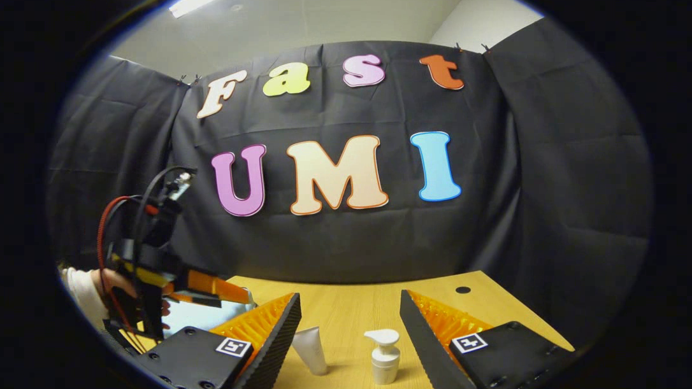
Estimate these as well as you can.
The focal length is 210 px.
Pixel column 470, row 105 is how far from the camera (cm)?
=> about 72.4 centimeters
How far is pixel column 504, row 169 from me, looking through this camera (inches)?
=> about 26.6 inches
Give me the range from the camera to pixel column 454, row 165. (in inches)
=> about 28.4 inches
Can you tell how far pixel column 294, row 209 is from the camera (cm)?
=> about 78.3 centimeters
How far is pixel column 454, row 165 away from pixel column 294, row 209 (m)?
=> about 0.671 meters
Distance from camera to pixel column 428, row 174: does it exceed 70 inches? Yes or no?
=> no
